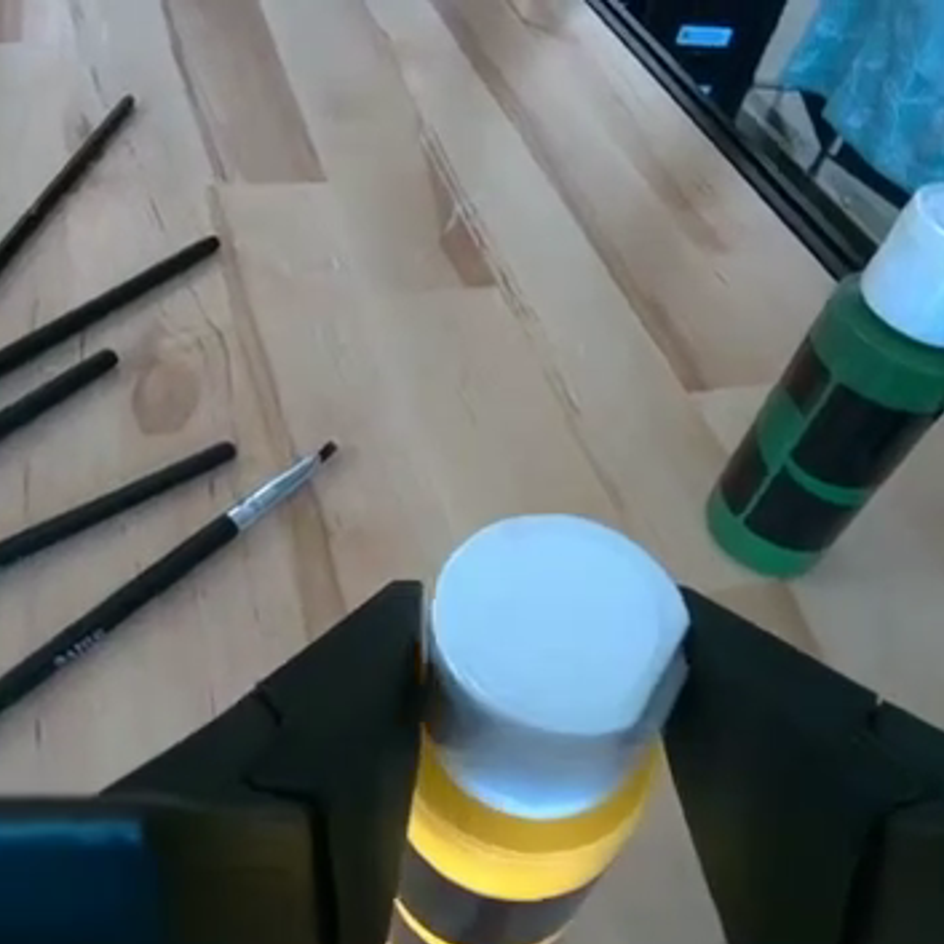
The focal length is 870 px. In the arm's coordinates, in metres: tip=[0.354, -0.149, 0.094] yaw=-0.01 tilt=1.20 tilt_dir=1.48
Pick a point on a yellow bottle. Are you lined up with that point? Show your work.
Yellow bottle: at (522, 776)
Spot straight below the gripper: (542, 639)
Offset right in the picture ≈ -0.006 m
Offset up in the picture ≈ -0.024 m
Picture right, in the arm's axes = (cos(yaw), sin(yaw)) = (cos(-0.01), sin(-0.01)) = (1.000, -0.010)
Picture up, in the arm's axes = (-sin(yaw), cos(yaw)) = (0.010, 1.000)
Move = offset right * picture right + offset up * picture up = -0.006 * (1.000, -0.010) + (-0.024) * (0.010, 1.000) = (-0.006, -0.024) m
New position = tip + move = (0.354, -0.149) + (-0.006, -0.024) = (0.348, -0.173) m
Distance to move = sqrt((-0.006)^2 + (-0.024)^2) = 0.025 m
Lined up (within 0.02 m)? 0.025 >= 0.02, so no
